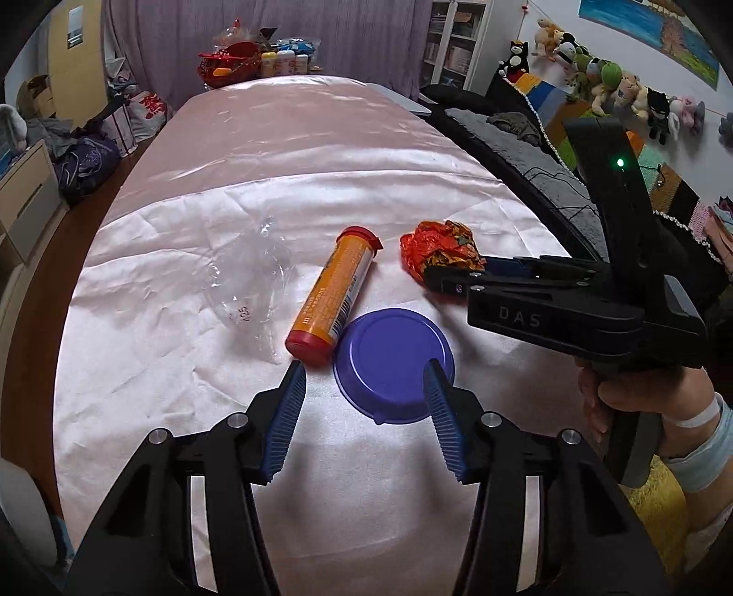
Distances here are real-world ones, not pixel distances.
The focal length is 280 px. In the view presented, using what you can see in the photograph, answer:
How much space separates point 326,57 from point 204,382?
7.423ft

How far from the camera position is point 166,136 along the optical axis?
1.176 feet

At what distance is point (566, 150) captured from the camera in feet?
3.413

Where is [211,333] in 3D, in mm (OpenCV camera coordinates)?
(-100, 24, 161)

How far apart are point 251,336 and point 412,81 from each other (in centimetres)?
244.4

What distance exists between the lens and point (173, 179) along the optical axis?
10.38 inches

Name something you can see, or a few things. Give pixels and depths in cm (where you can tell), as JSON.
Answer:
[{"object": "wrapper", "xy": [440, 250], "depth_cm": 18.8}, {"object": "purple round lid", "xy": [390, 362], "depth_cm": 15.3}, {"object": "clear plastic bag", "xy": [247, 284]}]

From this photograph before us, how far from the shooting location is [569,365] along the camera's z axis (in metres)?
0.179

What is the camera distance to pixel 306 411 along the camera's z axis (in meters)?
0.143

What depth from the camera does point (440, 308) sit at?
197 mm

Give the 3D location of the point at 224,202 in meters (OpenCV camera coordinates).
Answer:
(-0.139, -0.090, 0.239)

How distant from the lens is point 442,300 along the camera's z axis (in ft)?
0.662

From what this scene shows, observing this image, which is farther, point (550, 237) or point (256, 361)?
point (550, 237)

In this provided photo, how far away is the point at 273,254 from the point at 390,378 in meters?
0.104

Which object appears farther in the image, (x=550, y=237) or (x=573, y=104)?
(x=573, y=104)

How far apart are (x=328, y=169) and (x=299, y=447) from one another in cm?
27.4

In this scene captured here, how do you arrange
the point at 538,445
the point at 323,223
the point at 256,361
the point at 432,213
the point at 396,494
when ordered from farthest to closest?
the point at 432,213, the point at 323,223, the point at 256,361, the point at 396,494, the point at 538,445

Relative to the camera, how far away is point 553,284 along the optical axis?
4.57 inches
